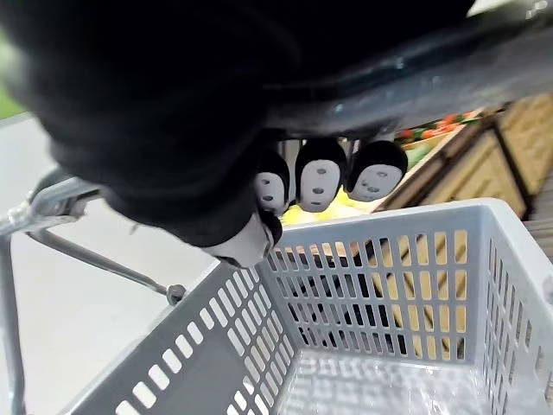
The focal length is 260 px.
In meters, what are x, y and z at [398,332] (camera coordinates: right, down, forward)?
(0.143, 0.129, 0.293)

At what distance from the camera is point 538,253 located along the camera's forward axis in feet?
0.456

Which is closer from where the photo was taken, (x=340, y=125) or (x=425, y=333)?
(x=340, y=125)

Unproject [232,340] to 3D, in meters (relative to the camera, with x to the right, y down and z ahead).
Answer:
(-0.039, 0.128, 0.273)

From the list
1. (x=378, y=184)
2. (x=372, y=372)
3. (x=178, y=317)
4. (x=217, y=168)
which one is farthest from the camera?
(x=372, y=372)

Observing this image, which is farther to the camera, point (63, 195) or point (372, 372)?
point (372, 372)

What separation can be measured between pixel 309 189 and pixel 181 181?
5.2cm

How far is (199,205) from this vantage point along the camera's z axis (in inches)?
2.64

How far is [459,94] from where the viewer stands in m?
0.058

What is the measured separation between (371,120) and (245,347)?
28.5cm

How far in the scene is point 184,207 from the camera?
0.066 meters

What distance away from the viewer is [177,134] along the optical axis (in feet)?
0.171

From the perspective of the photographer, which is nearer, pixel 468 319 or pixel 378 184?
pixel 378 184

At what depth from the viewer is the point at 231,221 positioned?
7.8 cm

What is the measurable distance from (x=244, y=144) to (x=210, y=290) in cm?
21.9

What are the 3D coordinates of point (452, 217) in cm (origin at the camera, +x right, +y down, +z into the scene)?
(15.6, 0.0, 22.6)

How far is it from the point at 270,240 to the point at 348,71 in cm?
7.1

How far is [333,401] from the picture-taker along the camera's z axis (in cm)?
30.0

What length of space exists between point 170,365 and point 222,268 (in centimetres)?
9.8

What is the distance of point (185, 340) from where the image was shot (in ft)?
0.741

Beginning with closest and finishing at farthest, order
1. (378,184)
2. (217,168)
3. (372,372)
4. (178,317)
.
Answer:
1. (217,168)
2. (378,184)
3. (178,317)
4. (372,372)

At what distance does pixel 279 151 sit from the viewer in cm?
8.9

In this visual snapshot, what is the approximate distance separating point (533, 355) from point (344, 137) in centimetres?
14.3
